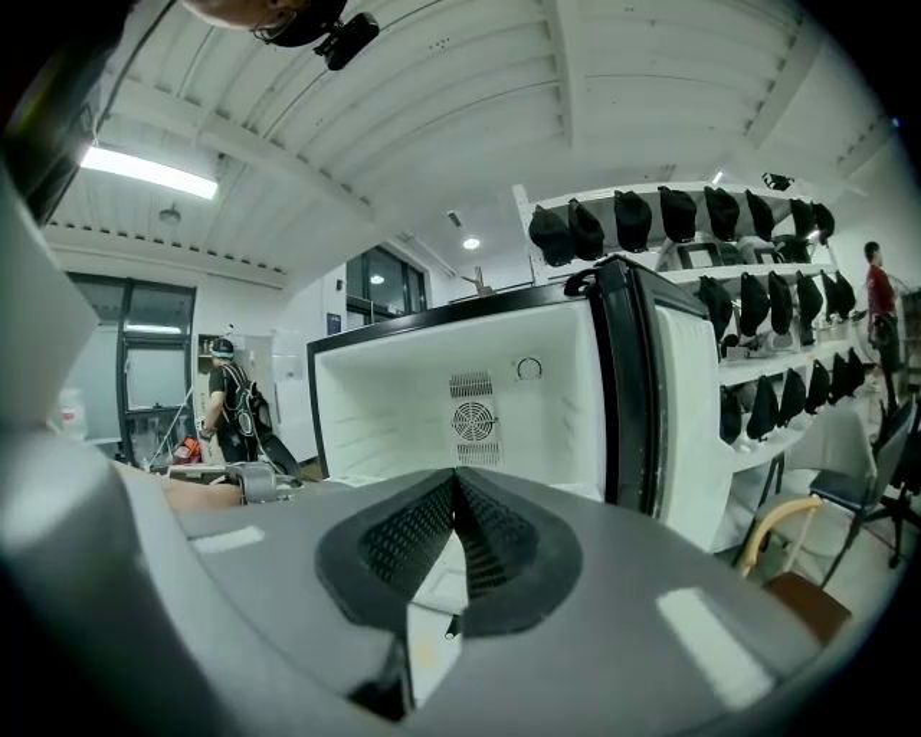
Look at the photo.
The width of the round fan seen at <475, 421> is 9.1 cm.
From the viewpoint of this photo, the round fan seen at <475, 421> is 47.9 cm away.
